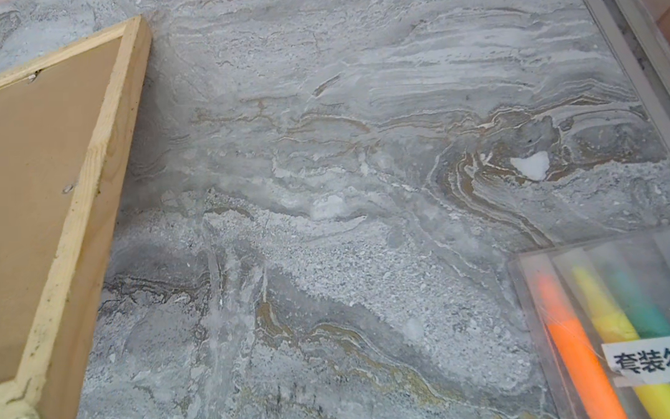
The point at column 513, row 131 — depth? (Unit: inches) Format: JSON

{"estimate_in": 12.7}

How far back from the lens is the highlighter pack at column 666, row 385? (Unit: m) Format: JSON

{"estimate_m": 0.263}

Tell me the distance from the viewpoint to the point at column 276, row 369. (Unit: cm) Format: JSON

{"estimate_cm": 27.9}

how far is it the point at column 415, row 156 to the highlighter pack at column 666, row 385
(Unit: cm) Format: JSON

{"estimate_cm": 16.9}

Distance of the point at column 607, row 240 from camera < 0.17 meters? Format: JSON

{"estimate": false}

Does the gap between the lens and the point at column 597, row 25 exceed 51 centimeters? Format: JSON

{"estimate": false}

